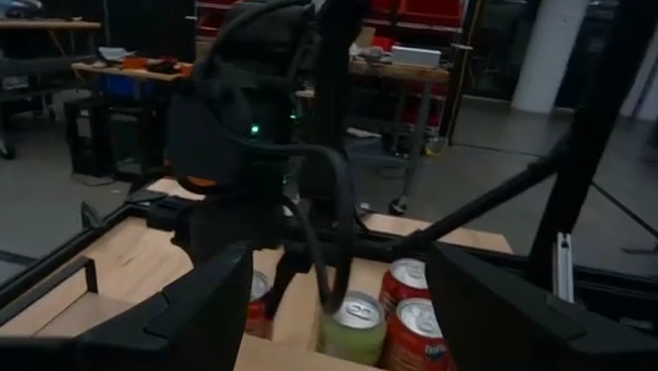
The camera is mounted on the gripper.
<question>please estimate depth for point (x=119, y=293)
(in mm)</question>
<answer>The depth is 516 millimetres.</answer>
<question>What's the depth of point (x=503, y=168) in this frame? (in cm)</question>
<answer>It's roughly 373.6 centimetres from the lens.</answer>
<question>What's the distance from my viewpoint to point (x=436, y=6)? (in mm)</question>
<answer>3732 millimetres.</answer>
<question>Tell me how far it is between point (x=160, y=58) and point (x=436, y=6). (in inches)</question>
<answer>That's roughly 98.0 inches.</answer>
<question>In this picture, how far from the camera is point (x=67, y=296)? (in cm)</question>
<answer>29.6 centimetres.</answer>
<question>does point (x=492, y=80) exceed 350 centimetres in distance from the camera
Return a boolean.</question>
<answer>true</answer>
